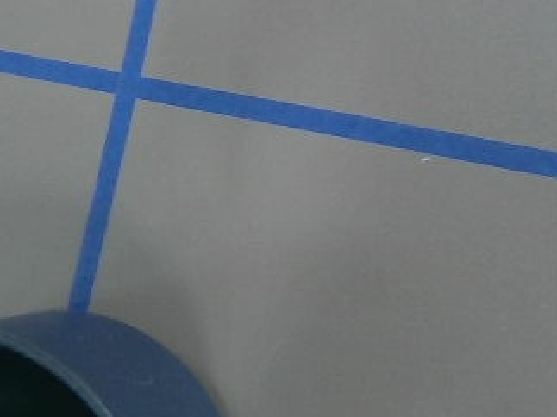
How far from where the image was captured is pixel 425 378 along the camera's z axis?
31.7 centimetres

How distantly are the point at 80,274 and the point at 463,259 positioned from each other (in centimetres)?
16.8

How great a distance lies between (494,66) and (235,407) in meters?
0.176

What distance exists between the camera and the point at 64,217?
36.3 cm

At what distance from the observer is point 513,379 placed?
30.8cm

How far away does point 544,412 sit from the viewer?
30.4 cm

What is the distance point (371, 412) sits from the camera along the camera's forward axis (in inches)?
12.71

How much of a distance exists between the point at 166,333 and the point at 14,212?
0.092m

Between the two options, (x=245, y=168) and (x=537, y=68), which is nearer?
(x=537, y=68)

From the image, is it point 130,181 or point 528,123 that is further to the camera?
point 130,181

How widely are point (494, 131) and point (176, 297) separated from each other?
150 millimetres

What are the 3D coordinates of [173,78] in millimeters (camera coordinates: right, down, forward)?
(-46, -57, 349)

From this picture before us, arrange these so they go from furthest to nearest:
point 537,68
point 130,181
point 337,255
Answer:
point 130,181 > point 337,255 > point 537,68

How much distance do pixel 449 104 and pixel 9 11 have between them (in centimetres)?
20.9

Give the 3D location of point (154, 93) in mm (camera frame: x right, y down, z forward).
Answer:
(-55, -51, 352)

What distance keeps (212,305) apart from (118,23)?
0.133 metres

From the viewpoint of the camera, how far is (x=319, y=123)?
1.083 ft

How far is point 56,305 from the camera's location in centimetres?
36.4

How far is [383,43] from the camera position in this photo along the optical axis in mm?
323

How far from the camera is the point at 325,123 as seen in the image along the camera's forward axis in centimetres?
33.0

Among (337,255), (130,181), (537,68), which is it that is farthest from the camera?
(130,181)

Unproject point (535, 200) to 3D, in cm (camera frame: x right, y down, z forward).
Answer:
(10.0, -0.3, 30.5)

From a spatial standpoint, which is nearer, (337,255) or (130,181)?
(337,255)
